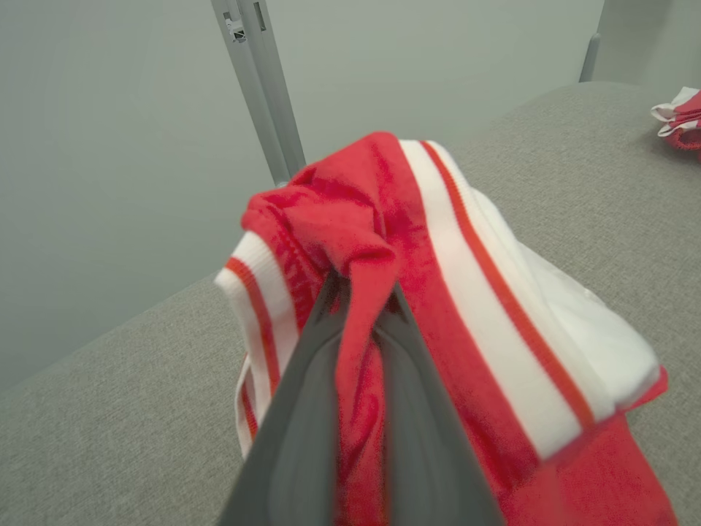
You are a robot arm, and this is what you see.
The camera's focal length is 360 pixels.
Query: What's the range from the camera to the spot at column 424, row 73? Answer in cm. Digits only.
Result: 64.7
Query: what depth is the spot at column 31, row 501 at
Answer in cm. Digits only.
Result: 18.2
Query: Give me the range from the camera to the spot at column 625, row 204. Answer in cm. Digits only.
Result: 27.6
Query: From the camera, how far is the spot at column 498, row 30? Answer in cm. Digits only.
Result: 68.9
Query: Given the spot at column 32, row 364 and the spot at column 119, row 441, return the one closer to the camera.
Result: spot at column 119, row 441
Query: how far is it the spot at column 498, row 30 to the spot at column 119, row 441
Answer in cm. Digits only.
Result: 86.8
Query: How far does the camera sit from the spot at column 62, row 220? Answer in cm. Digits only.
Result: 42.6
